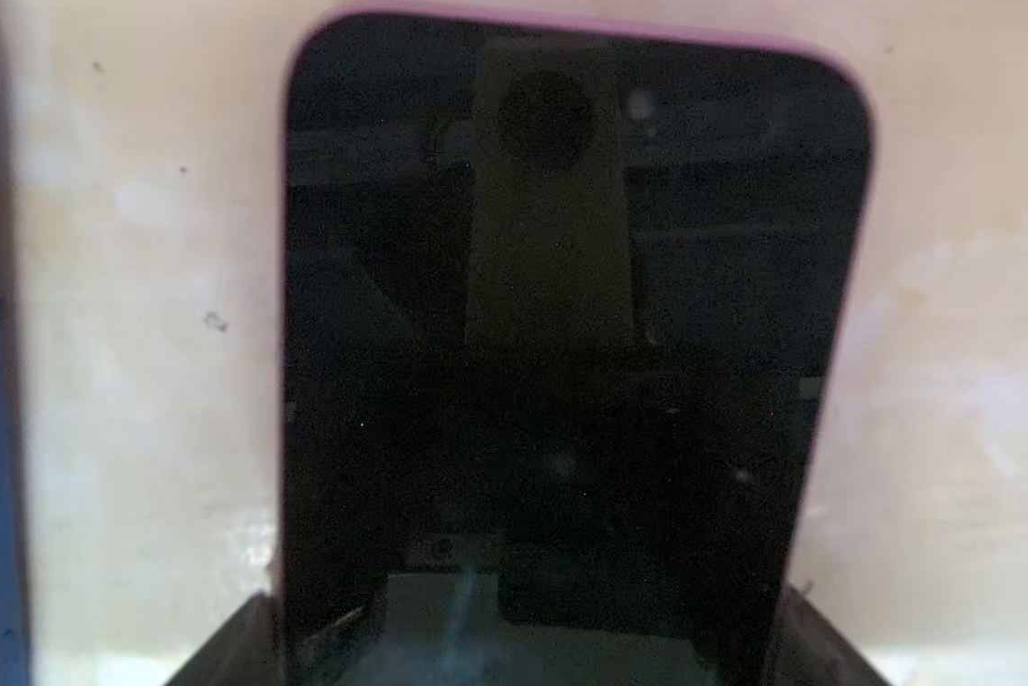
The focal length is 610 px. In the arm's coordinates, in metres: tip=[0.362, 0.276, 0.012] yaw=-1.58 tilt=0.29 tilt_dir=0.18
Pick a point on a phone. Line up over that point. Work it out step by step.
Phone: at (575, 204)
Going straight down, the gripper lands at: (509, 622)
Gap right in the image: about 0.008 m
Gap up in the image: about 0.061 m
Image right, in the arm's axes = (cos(yaw), sin(yaw)) = (cos(-1.58), sin(-1.58)) = (-0.009, -1.000)
Image up, in the arm's axes = (-sin(yaw), cos(yaw)) = (1.000, -0.009)
Move = gap right * image right + gap up * image up = 0.008 * (-0.009, -1.000) + 0.061 * (1.000, -0.009) = (0.061, -0.009) m
Target = tip + move = (0.362, 0.276) + (0.061, -0.009) = (0.423, 0.267) m
Distance to move = sqrt(0.061^2 + (-0.009)^2) = 0.062 m
Already lined up (within 0.02 m)? 0.062 >= 0.02, so no
